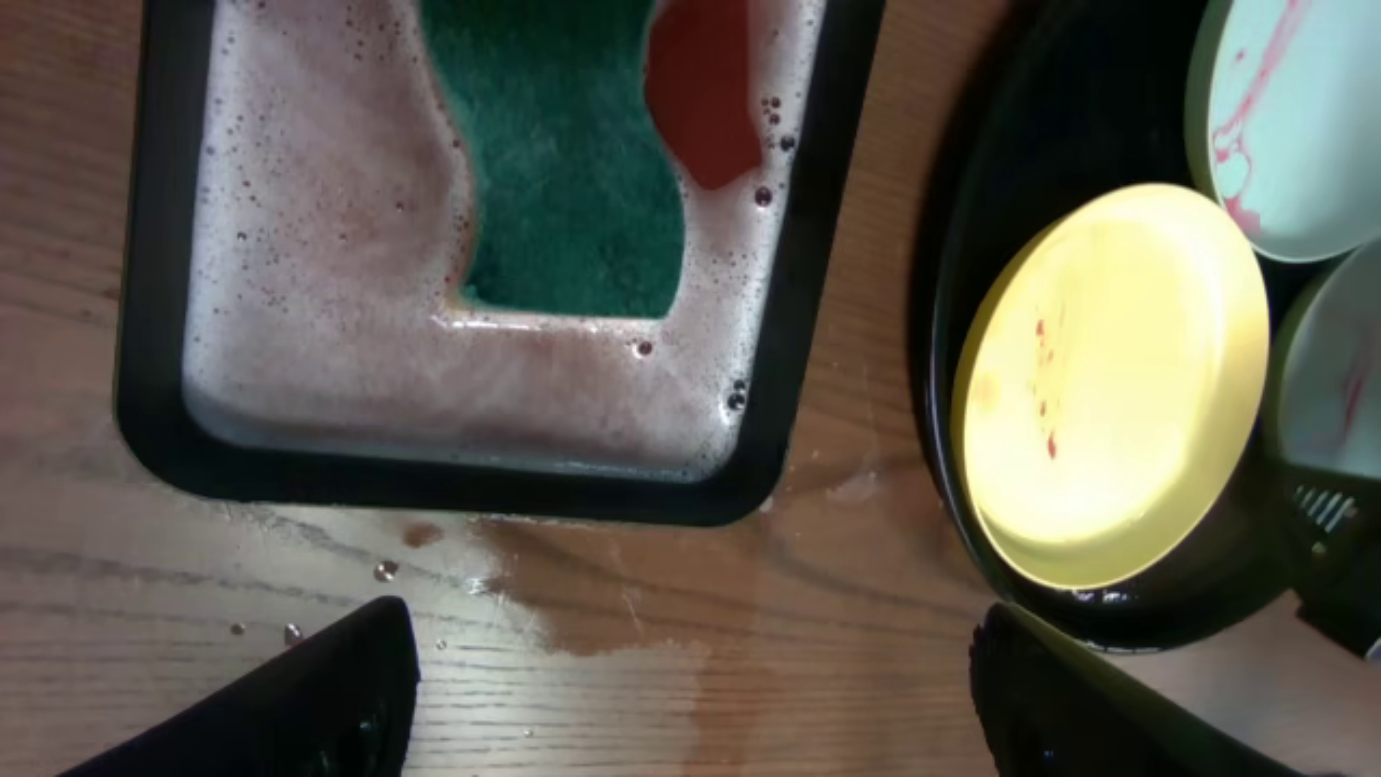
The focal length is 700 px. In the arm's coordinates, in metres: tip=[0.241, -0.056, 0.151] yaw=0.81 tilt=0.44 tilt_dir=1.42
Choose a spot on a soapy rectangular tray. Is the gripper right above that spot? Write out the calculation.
Soapy rectangular tray: pixel (219, 471)
Going straight down, the gripper lands at: (526, 401)
Gap right in the picture ≈ -0.089 m
Gap up in the picture ≈ -0.013 m
Picture right, in the arm's axes = (cos(yaw), sin(yaw)) = (cos(0.81), sin(0.81)) = (0.689, 0.724)
Picture up, in the arm's axes = (-sin(yaw), cos(yaw)) = (-0.724, 0.689)
Move = gap right · picture right + gap up · picture up = -0.089 · (0.689, 0.724) + (-0.013) · (-0.724, 0.689) = (-0.052, -0.073) m
Target = tip + move = (0.241, -0.056) + (-0.052, -0.073) = (0.189, -0.129) m
Distance to move = √((-0.052)² + (-0.073)²) = 0.090 m
Lined up (within 0.02 m)? 0.090 ≥ 0.02, so no
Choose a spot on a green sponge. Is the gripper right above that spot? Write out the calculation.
Green sponge: pixel (534, 57)
Going straight down, the gripper lands at: (526, 401)
Gap right in the picture ≈ 0.004 m
Gap up in the picture ≈ 0.105 m
Picture right, in the arm's axes = (cos(yaw), sin(yaw)) = (cos(0.81), sin(0.81)) = (0.689, 0.724)
Picture up, in the arm's axes = (-sin(yaw), cos(yaw)) = (-0.724, 0.689)
Move = gap right · picture right + gap up · picture up = 0.004 · (0.689, 0.724) + 0.105 · (-0.724, 0.689) = (-0.073, 0.075) m
Target = tip + move = (0.241, -0.056) + (-0.073, 0.075) = (0.168, 0.019) m
Distance to move = √((-0.073)² + 0.075²) = 0.105 m
Lined up (within 0.02 m)? 0.105 ≥ 0.02, so no
